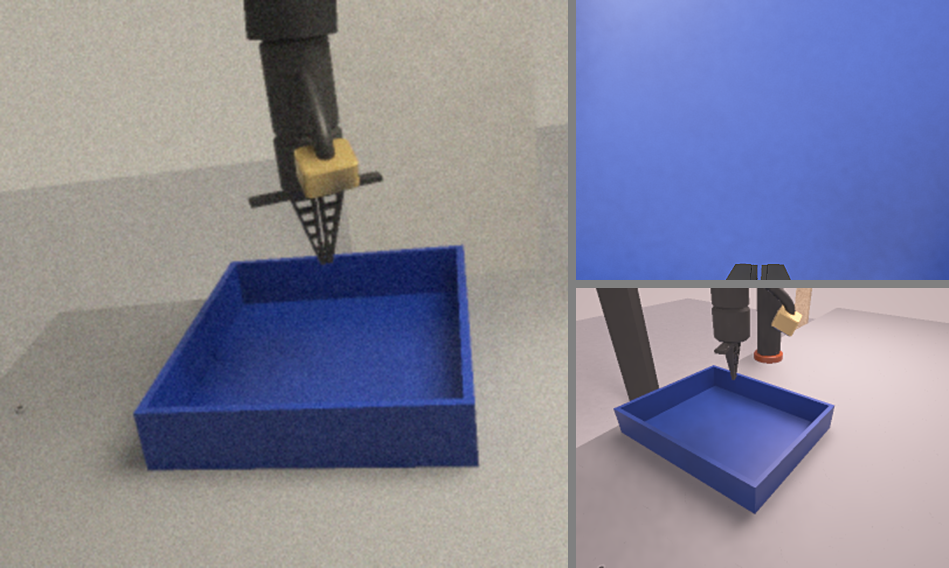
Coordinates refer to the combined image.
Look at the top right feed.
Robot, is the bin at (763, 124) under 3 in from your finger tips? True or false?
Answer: False
